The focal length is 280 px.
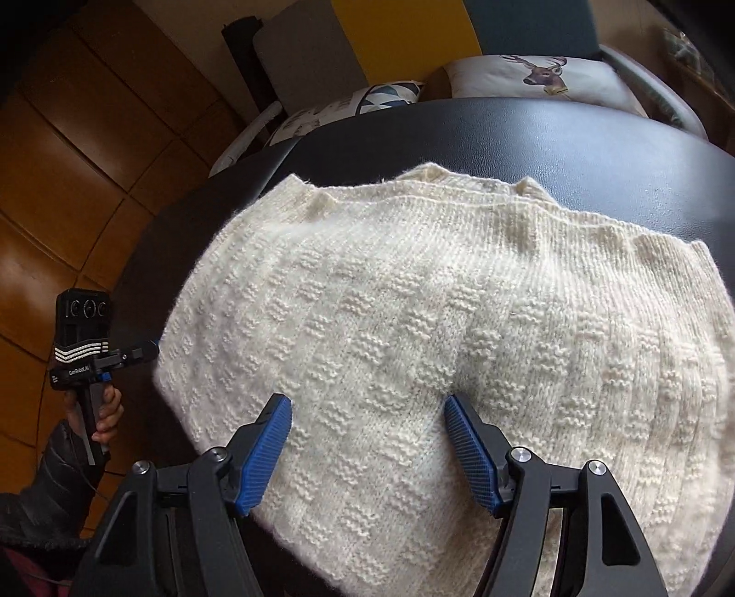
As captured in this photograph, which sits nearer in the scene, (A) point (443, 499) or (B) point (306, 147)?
(A) point (443, 499)

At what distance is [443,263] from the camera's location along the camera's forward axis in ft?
0.470

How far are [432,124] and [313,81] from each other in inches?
28.40

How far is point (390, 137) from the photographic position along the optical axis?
0.970ft

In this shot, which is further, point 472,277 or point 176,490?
point 472,277

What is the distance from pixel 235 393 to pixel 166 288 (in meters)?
0.389

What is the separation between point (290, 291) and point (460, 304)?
4.08 inches

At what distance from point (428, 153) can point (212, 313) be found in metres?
0.255

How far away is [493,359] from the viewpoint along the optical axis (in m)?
0.109

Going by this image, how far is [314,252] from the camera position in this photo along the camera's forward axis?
0.605ft

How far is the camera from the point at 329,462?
0.117 meters

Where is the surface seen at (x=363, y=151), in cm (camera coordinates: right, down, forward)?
(-0.4, -20.7, 30.4)

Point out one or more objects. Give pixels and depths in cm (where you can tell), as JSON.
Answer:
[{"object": "cream knitted sweater", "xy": [413, 322], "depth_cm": 13.2}, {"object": "deer cushion", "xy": [542, 78]}]

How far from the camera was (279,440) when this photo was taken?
0.102m

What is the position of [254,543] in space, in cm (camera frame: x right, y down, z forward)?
(-8.6, 17.2, 15.5)

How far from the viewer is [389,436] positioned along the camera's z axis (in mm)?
114

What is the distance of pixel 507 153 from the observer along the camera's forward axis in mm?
208

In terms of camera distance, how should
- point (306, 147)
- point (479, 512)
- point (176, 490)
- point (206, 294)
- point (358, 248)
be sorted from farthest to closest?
1. point (306, 147)
2. point (206, 294)
3. point (358, 248)
4. point (479, 512)
5. point (176, 490)
